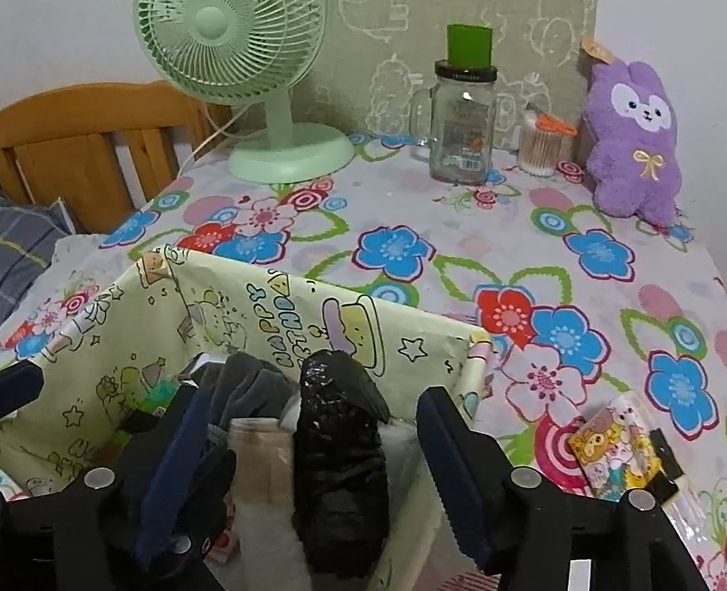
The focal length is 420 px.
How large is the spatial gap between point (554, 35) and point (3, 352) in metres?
0.744

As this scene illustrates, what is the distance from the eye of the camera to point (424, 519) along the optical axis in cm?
12.3

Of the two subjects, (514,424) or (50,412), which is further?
(514,424)

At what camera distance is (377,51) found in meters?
0.529

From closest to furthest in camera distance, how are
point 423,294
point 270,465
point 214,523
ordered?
point 214,523 < point 270,465 < point 423,294

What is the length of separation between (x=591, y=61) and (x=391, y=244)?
1.314ft

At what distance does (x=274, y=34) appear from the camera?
344mm

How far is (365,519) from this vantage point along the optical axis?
158mm

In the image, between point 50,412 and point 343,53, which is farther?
point 343,53

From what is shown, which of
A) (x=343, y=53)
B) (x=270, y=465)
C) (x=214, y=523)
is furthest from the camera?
(x=343, y=53)

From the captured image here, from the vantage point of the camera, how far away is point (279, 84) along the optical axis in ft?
1.323

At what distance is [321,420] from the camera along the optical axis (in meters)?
0.176

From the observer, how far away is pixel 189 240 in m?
0.409

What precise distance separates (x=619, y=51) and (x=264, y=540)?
25.79 inches

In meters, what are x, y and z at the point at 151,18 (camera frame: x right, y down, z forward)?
(-0.214, -0.295, 0.330)

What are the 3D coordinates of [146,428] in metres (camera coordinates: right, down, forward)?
(-0.121, 0.077, 0.208)

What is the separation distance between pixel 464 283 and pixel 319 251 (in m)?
0.136

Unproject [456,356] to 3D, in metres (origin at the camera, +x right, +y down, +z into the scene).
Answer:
(0.043, 0.028, 0.190)

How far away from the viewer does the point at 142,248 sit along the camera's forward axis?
403 millimetres

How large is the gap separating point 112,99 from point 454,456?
0.820 metres

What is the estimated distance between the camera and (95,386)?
195mm

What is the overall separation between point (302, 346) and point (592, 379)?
0.212 metres

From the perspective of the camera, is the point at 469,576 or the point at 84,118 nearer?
the point at 469,576
